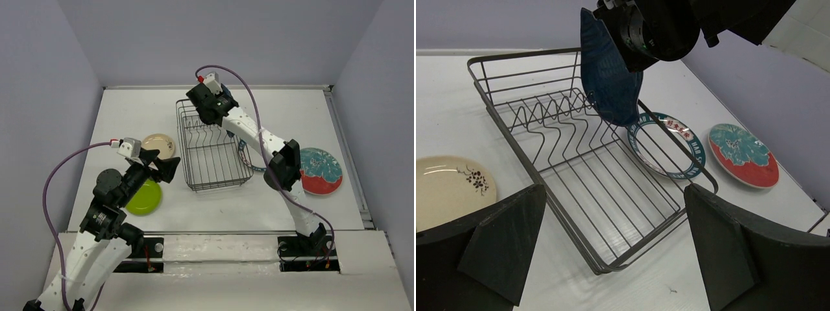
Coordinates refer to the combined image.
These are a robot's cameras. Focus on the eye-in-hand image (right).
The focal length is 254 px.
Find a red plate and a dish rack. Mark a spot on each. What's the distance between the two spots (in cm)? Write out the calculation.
Red plate: at (743, 155), depth ≈ 68.2 cm
Dish rack: at (610, 201), depth ≈ 46.5 cm
Offset in the image plane ≈ 35.7 cm
Depth offset = 68.2 − 46.5 = 21.7 cm
Straight-line distance = √(offset in the image plane² + depth offset²) = √(35.7² + 21.7²) = 41.8 cm
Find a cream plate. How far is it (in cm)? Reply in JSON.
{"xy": [448, 188], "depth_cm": 37.7}
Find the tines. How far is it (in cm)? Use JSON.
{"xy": [559, 113], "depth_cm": 53.9}
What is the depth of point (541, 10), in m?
0.61
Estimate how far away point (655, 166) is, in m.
0.55
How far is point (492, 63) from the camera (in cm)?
57.4
